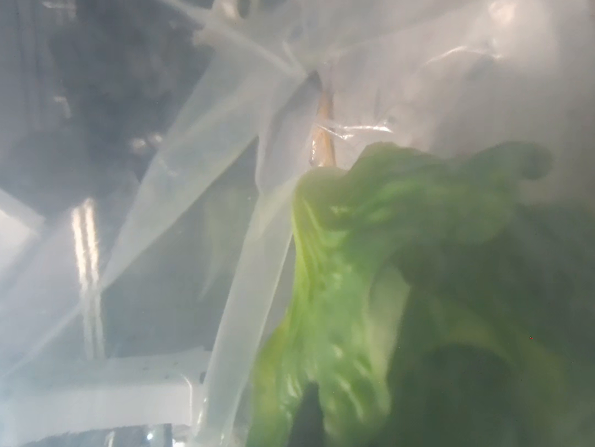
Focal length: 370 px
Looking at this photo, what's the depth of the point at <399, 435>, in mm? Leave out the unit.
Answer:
78
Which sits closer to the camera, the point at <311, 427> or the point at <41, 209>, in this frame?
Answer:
point at <311, 427>
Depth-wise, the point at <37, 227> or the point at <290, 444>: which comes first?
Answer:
point at <290, 444>
